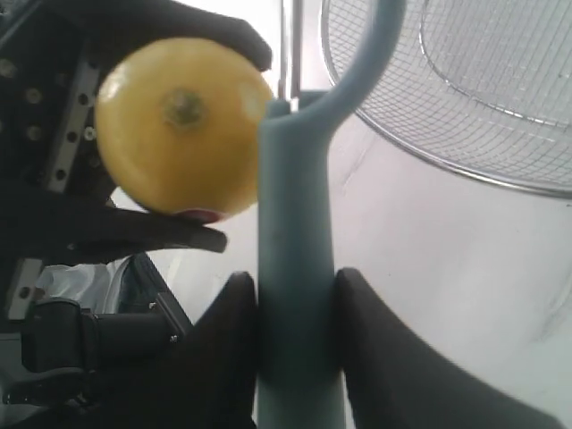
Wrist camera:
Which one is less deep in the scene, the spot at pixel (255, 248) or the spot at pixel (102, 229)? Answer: spot at pixel (102, 229)
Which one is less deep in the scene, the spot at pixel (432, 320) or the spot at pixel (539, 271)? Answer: spot at pixel (539, 271)
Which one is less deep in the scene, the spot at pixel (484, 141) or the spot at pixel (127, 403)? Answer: spot at pixel (127, 403)
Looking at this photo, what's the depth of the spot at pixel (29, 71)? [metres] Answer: 0.168
